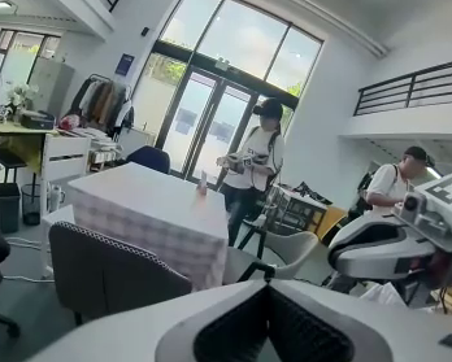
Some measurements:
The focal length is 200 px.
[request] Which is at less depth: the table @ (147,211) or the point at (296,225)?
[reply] The table @ (147,211).
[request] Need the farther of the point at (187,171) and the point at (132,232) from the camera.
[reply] The point at (187,171).
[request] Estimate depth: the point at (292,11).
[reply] 358 centimeters.
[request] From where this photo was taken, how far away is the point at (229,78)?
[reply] 409 centimeters.
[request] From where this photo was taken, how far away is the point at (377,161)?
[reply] 405 centimeters.
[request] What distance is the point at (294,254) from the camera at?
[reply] 116 centimeters.
